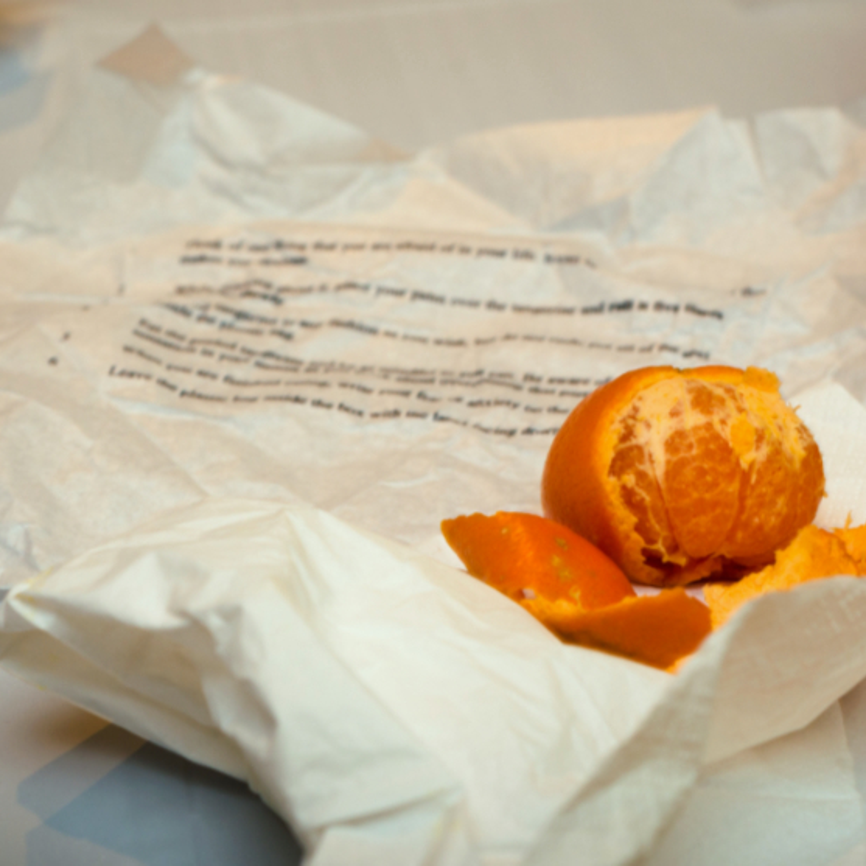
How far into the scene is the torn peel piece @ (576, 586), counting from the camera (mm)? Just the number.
274
